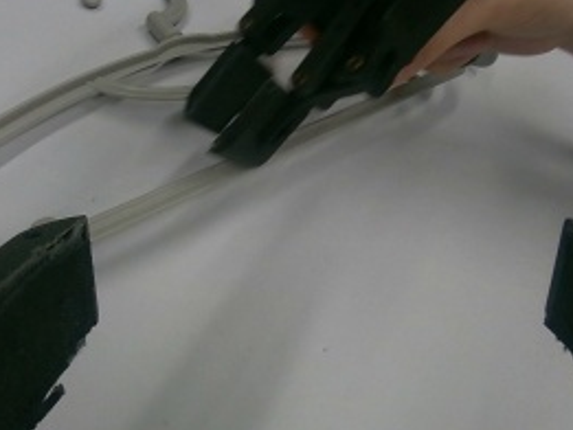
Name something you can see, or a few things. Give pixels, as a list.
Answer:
- hanger (143, 198)

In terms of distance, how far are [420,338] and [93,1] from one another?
0.279m

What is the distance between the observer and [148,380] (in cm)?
18.7

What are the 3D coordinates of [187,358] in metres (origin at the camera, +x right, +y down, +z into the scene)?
(-0.040, 0.059, 0.195)

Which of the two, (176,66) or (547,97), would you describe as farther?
(547,97)

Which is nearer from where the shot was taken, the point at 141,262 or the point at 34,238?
the point at 34,238

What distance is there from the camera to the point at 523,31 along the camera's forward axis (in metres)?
0.221

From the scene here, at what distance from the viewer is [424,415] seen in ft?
0.684

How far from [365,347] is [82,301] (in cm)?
15.9

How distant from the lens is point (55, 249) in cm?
7.7

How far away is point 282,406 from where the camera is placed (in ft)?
0.640

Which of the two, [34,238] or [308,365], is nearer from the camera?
[34,238]

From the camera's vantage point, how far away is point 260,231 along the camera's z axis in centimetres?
23.7

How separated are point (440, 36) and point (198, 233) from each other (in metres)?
0.138

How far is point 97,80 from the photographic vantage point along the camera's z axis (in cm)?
26.4

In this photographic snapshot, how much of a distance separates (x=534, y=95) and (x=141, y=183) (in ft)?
0.988

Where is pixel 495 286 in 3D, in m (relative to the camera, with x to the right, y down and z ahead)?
(0.111, 0.038, 0.256)

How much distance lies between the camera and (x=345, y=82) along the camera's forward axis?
0.175 meters
